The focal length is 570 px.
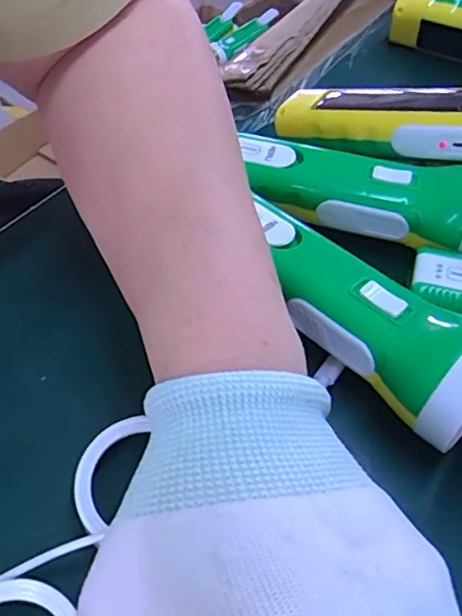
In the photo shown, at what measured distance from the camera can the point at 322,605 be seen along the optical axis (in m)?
0.138

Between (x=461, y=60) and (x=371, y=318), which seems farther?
(x=461, y=60)

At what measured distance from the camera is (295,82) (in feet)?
1.380

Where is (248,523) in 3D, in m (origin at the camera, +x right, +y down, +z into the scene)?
(0.004, 0.054, 0.148)

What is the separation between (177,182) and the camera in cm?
21.6

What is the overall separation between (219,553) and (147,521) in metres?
0.024

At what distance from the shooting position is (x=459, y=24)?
16.41 inches

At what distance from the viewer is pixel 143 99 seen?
232mm

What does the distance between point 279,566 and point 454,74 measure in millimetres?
403

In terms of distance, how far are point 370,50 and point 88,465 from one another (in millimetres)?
409

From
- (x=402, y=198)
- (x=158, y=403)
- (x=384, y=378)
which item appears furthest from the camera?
(x=402, y=198)

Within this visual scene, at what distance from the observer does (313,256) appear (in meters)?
0.271

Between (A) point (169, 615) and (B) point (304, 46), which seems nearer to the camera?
(A) point (169, 615)

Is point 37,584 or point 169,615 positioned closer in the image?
point 169,615

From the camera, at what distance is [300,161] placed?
31.5 cm

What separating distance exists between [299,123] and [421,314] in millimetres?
157

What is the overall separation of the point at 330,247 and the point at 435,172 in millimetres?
81

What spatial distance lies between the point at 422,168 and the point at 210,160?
0.138 metres

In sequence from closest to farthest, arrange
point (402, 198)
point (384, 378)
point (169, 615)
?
1. point (169, 615)
2. point (384, 378)
3. point (402, 198)

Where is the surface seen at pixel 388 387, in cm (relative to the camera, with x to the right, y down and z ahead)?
(6.5, 3.2, 24.0)

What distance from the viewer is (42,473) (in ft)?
0.779

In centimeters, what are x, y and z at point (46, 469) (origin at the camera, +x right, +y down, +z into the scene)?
(-7.6, 6.6, 23.9)

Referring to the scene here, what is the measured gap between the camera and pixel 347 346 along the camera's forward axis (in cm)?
24.9
